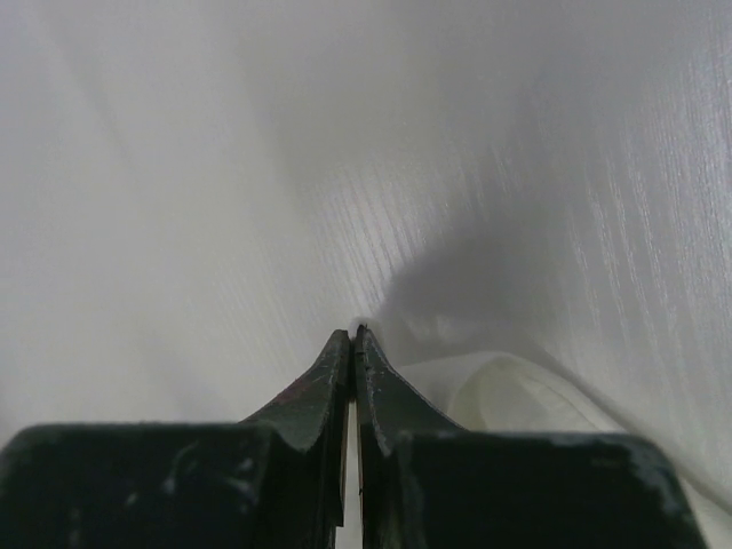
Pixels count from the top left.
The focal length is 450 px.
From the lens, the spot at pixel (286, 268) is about 0.170 metres away.
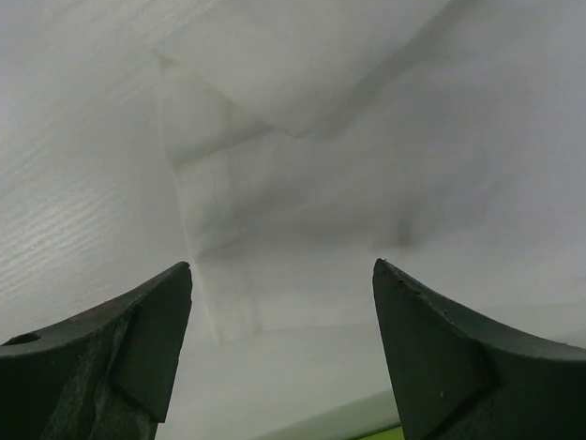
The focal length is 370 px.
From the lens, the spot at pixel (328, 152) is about 0.134 metres away.
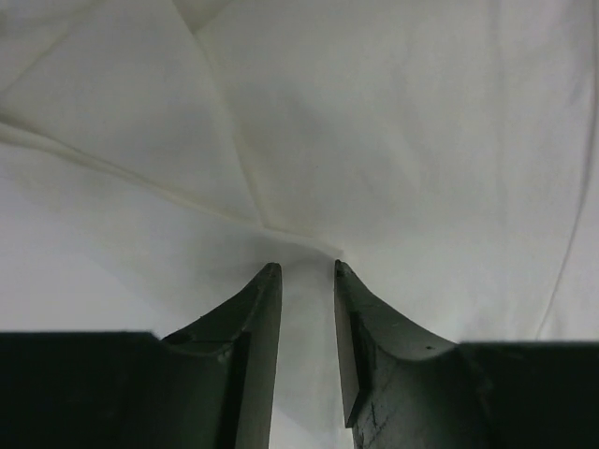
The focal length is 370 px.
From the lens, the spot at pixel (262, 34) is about 0.141 metres away.
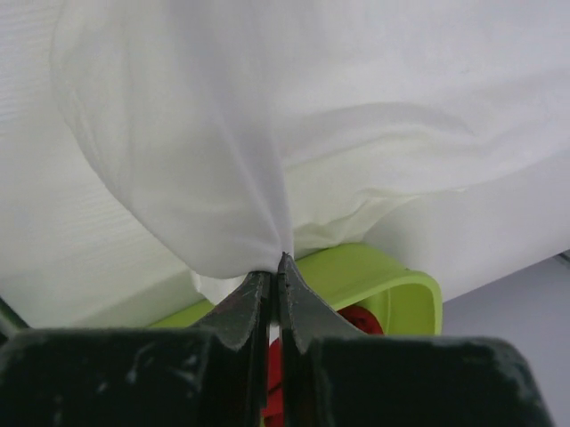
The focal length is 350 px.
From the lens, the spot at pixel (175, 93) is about 0.177 metres away.
